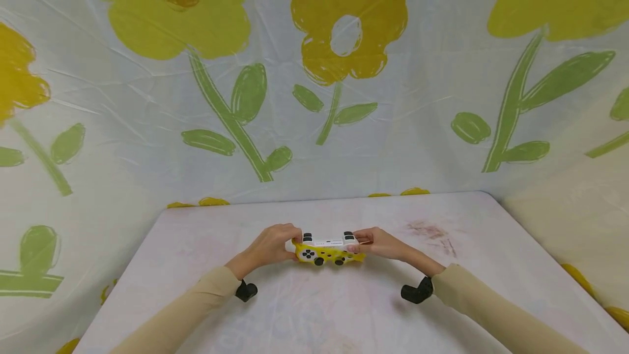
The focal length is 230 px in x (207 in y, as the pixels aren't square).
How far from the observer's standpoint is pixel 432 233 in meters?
0.591

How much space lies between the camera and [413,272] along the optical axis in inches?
20.03

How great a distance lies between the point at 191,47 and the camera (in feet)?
1.286

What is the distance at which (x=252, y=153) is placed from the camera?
0.579 meters

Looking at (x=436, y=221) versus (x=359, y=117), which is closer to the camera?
(x=359, y=117)

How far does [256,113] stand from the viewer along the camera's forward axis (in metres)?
0.494

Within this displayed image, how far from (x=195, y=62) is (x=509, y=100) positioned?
2.089ft

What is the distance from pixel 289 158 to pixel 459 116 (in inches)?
15.96

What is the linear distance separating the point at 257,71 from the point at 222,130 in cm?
17.3

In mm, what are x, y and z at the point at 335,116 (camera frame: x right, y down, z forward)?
(61, -139, 489)

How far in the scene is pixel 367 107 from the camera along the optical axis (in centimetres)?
48.0

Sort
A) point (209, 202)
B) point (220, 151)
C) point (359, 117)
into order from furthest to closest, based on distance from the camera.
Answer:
point (209, 202), point (220, 151), point (359, 117)

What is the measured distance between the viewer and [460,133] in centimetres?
55.3

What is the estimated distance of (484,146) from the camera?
1.909ft

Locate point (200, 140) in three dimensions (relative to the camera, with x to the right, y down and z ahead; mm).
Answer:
(-252, -93, 541)

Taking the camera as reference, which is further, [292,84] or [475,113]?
[475,113]

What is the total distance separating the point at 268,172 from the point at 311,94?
264 millimetres

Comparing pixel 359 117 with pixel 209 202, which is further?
pixel 209 202

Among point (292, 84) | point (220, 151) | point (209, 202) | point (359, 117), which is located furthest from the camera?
point (209, 202)

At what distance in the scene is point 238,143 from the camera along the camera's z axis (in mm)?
560

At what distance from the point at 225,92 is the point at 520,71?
0.585m

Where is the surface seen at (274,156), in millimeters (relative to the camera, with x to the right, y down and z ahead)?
(-82, -54, 580)

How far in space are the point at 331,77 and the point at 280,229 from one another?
1.103 ft
